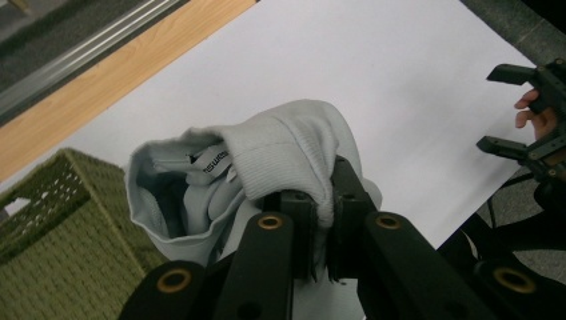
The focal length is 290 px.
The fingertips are 32.9 centimeters off the table.
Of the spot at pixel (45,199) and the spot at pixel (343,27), the spot at pixel (45,199) is higher.
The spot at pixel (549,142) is 15.6 centimeters above the table.
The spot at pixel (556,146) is 15.9 centimeters above the table.
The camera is 43.8 centimeters above the table.
